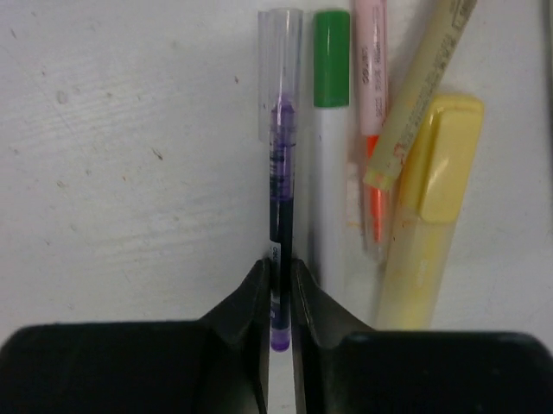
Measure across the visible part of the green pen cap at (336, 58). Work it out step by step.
Physical size ≈ 1.2 cm
Edge pixels: (314, 58), (349, 58)
Apparent size = 349 - 314 = 35 px
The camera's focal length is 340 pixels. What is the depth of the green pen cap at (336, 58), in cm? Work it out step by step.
Distance from the camera = focal length · physical size / apparent size = 340 · 1.2 / 35 = 11.7 cm
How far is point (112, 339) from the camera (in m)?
0.03
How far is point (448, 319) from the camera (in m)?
0.16
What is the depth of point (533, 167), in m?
0.14
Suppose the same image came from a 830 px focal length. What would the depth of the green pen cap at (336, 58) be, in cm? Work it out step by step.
Distance from the camera = focal length · physical size / apparent size = 830 · 1.2 / 35 = 28.5 cm
